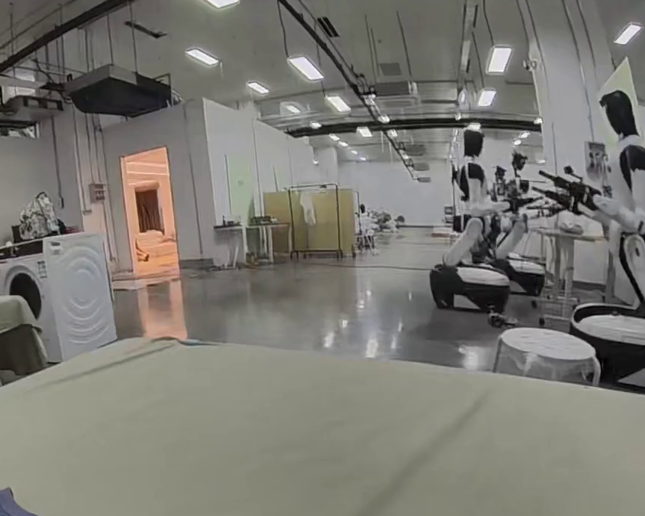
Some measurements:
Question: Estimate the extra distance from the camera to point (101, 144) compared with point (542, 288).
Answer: 9.9 ft

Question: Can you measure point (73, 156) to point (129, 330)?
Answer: 16.7 ft

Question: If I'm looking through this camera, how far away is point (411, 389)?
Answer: 2.6 ft

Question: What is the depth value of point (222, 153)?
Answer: 23.5 ft

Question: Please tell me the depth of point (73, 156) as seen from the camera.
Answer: 22.2 ft

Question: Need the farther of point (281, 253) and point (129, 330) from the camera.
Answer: Point (281, 253)

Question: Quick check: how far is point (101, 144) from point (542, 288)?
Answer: 24.8 ft

